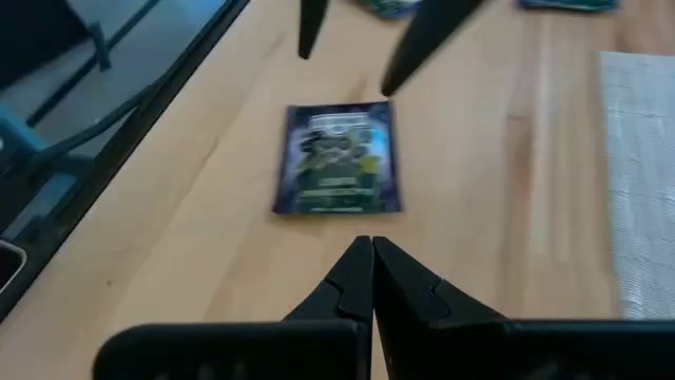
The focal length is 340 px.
Of the surface at x=486, y=209 and the surface at x=372, y=137, which sits deeper in the scene? Answer in a sentence. The more distant is the surface at x=372, y=137.
Of the surface at x=55, y=243 and the surface at x=96, y=133, which sits deeper in the scene? Answer in a sentence. The more distant is the surface at x=96, y=133.
Of the surface at x=37, y=30 and the surface at x=604, y=168, which sits deeper in the scene? Answer in a sentence. The more distant is the surface at x=37, y=30.
What is the depth value of the dark sachet located at x=338, y=158? Tell me briefly. Close to 187 millimeters.
Where along the depth axis is the surface at x=229, y=156, counting from the camera? Answer in a sentence. It's roughly 199 millimeters from the lens.
